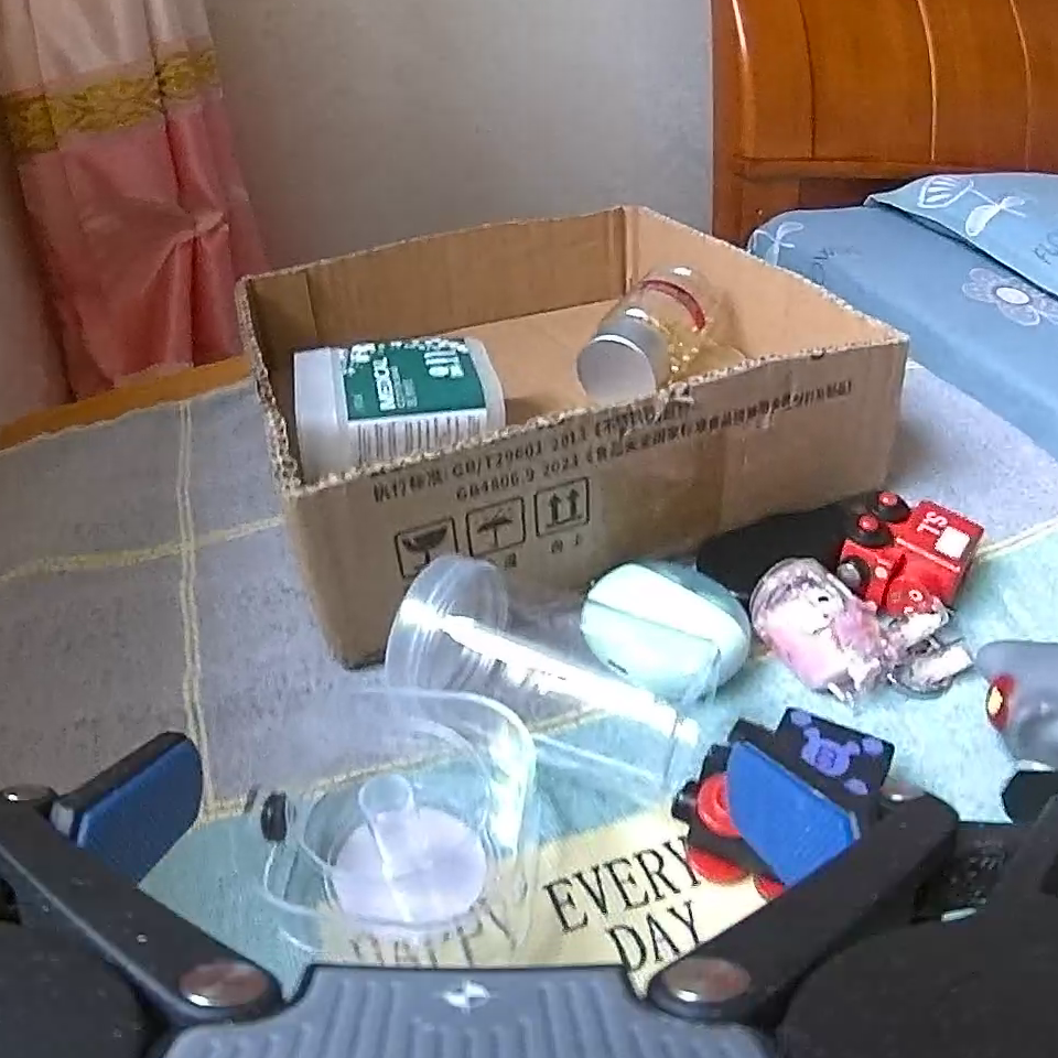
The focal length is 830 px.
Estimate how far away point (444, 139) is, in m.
1.069
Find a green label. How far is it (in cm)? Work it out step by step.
Pixel: (403, 376)
Endpoints: (342, 384), (477, 372)
Span in pixels = √((477 - 342)² + (384 - 372)²) = 136 px
Actual span ≈ 5.5 cm
Distance = focal length · actual span / span in pixels = 830 · 5.5 / 136 = 33.6 cm
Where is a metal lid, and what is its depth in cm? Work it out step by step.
Pixel: (624, 362)
Endpoints: (577, 368), (668, 344)
Span in pixels = √((668 - 577)² + (368 - 344)²) = 94 px
Actual span ≈ 4.3 cm
Distance = focal length · actual span / span in pixels = 830 · 4.3 / 94 = 38.0 cm
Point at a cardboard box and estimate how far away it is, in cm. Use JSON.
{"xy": [581, 490], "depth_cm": 27.4}
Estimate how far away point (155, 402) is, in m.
0.477
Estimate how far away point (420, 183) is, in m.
1.097
